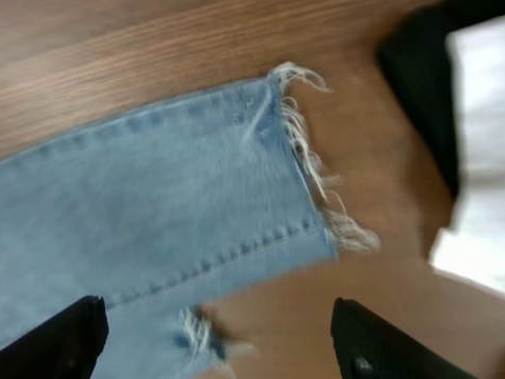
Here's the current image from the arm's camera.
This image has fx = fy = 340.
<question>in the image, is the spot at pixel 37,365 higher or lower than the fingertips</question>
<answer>Lower</answer>
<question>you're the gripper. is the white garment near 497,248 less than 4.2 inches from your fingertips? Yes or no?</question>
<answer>No</answer>
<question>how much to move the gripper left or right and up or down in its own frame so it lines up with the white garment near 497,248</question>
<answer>Right 6.2 inches; down 1.6 inches</answer>
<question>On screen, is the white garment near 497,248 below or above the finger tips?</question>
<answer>Above</answer>
